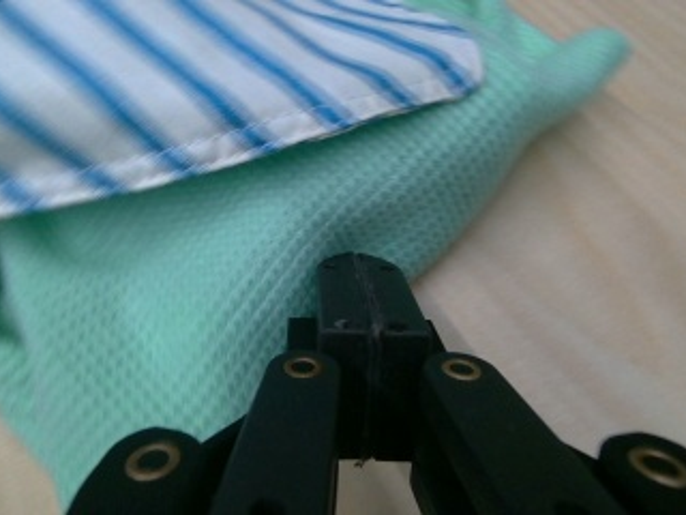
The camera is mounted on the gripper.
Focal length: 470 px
Measure how much further back the worktop @ (629, 245) is relative to the spot at (157, 286). A rough figure will do.
3 cm, approximately.
From the viewpoint of this shot, is the spot at (86, 370) under 6 cm away?
no
Could you estimate how far the green cloth @ (209, 312) is from the camera? A rough figure will do.
That's 9 cm.
Between the spot at (592, 273) and the spot at (296, 275), what's closest to the camera?
Looks like the spot at (296, 275).
Work out how far the spot at (646, 387) is from the worktop @ (629, 245). A rough figure will do.
Estimated: 4 cm.
I need to know: is the spot at (382, 320) nearer the camera than the spot at (676, 239) is?
yes
Estimate the camera's range to the spot at (646, 387). A rough figure will do.
11 cm from the camera.
